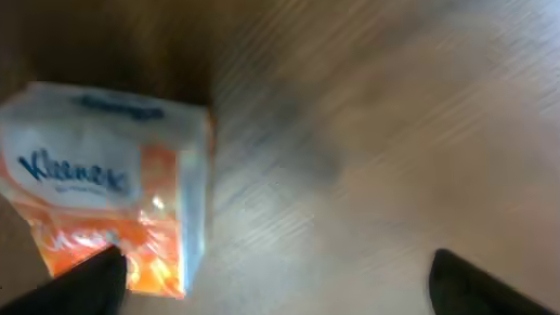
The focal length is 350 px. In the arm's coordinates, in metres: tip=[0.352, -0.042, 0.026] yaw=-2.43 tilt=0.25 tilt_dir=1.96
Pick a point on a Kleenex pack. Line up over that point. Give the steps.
Kleenex pack: pixel (95, 186)
Where the gripper would land: (284, 172)
Offset right in the image ≈ -0.049 m
Offset up in the image ≈ 0.018 m (measured parallel to the ground, though from here the point appears below the landing spot)
Image right, in the arm's axes = (cos(yaw), sin(yaw)) = (cos(-2.43), sin(-2.43)) = (-0.757, -0.653)
Image up, in the arm's axes = (-sin(yaw), cos(yaw)) = (0.653, -0.757)
Move = offset right × image right + offset up × image up = -0.049 × (-0.757, -0.653) + 0.018 × (0.653, -0.757) = (0.049, 0.018) m
New position = tip + move = (0.352, -0.042) + (0.049, 0.018) = (0.401, -0.024) m
Length of the move = √(0.049² + 0.018²) = 0.052 m
Lined up before moving (within 0.02 m)? 0.052 ≥ 0.02, so no
